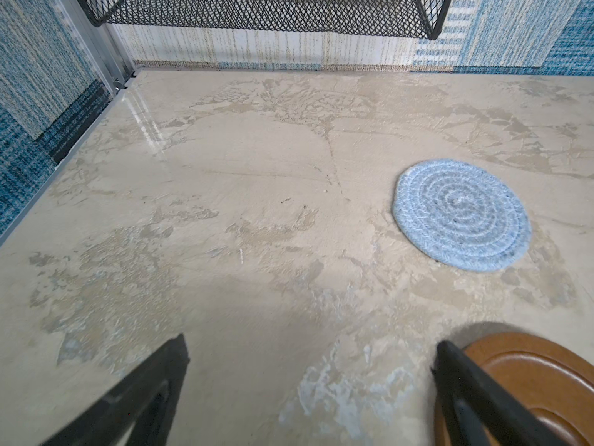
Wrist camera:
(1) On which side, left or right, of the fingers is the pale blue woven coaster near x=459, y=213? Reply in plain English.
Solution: Should be right.
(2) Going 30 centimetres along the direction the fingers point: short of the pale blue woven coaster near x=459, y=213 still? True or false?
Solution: false
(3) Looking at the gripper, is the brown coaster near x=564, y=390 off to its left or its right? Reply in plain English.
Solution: For the brown coaster near x=564, y=390, it's right.
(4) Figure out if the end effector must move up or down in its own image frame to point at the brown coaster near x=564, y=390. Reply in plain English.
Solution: Down from the camera's view.
